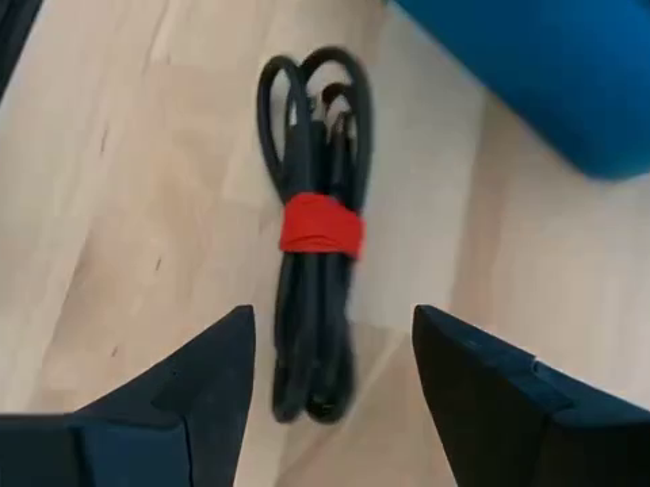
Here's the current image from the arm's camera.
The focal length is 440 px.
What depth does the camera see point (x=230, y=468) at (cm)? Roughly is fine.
Close to 8 centimetres.
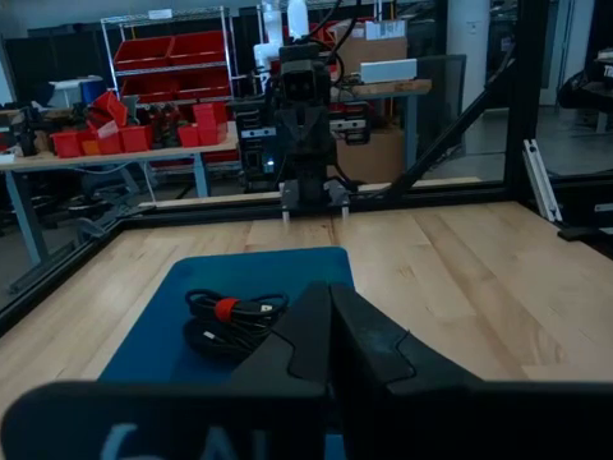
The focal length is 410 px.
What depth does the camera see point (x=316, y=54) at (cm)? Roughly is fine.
Close to 60 centimetres.
